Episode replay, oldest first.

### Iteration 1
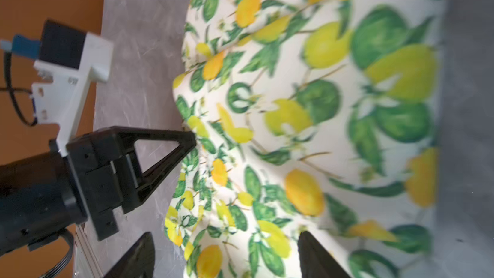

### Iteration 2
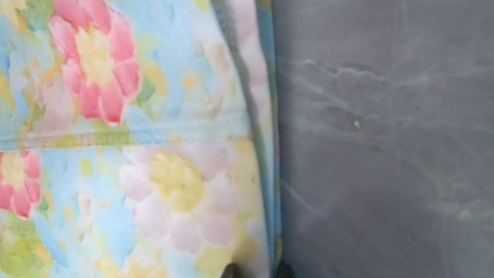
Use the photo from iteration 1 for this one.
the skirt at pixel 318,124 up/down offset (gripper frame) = 4.2 cm up
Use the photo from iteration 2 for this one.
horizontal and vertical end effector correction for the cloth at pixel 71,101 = 7.5 cm left; 4.6 cm up

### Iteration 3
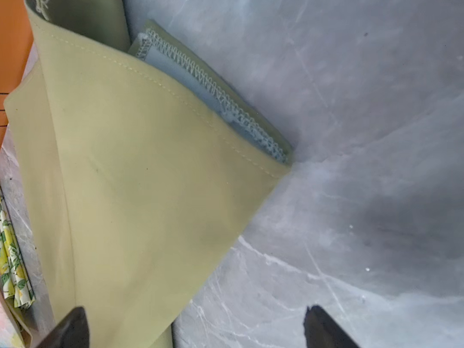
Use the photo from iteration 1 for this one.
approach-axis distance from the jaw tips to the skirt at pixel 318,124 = 3.1 cm
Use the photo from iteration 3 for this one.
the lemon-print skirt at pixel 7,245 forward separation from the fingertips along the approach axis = 25.2 cm
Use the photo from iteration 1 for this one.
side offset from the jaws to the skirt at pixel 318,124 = 4.9 cm right
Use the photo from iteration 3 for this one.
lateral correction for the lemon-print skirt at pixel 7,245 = 26.2 cm left
